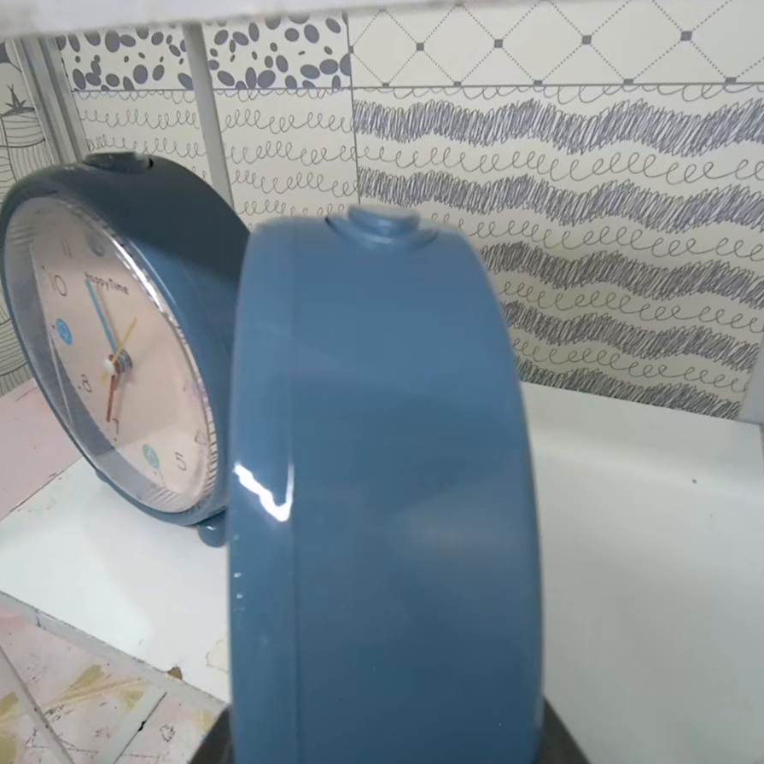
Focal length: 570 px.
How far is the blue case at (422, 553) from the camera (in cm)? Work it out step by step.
Real size ≈ 3.8 cm
Opposite edges: (229, 558), (537, 551)
Size in the image = √((537 - 229)² + (558 - 551)²) = 308 px
Distance from the camera = focal length · real size / size in the image = 570 · 3.8 / 308 = 7.0 cm
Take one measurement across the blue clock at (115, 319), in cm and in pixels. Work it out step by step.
Real size ≈ 12.3 cm
Opposite edges: (103, 479), (129, 153)
Size in the image = √((129 - 103)² + (479 - 153)²) = 327 px
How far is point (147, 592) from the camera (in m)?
0.21
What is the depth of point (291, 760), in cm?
6.8
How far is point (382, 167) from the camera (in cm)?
55.5
